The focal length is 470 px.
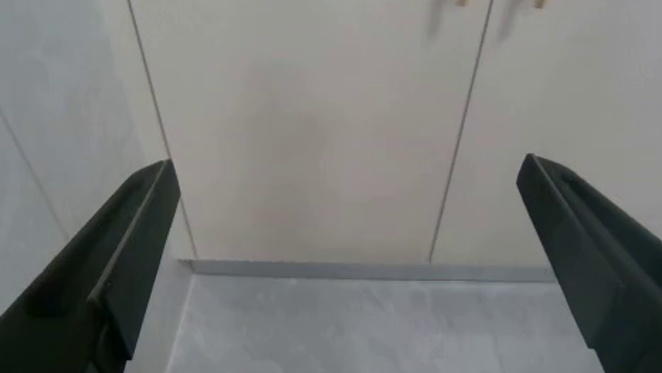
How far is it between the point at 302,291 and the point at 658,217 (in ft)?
1.91

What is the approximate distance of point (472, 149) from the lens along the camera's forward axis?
0.60m

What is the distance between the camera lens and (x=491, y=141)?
0.59 metres

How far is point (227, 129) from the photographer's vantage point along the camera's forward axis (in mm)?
577

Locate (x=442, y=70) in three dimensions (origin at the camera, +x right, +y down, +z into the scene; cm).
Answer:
(12.6, -13.1, 52.7)

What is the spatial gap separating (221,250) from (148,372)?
211 mm

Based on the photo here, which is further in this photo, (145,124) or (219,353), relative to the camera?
(219,353)

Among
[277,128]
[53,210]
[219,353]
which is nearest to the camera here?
[53,210]

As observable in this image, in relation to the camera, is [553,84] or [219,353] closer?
[553,84]

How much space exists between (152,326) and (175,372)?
0.333 ft

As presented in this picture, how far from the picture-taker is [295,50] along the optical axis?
20.03 inches

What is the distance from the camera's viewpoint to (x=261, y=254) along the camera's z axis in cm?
74.0

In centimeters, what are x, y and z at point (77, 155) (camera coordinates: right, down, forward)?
(-25.4, -3.2, 45.6)

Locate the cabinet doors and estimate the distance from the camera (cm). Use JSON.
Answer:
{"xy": [332, 90], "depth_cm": 54.1}

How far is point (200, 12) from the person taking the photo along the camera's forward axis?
0.48 m

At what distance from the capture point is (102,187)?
510 mm

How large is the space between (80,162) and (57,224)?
70 millimetres

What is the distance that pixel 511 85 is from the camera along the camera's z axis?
1.780 feet
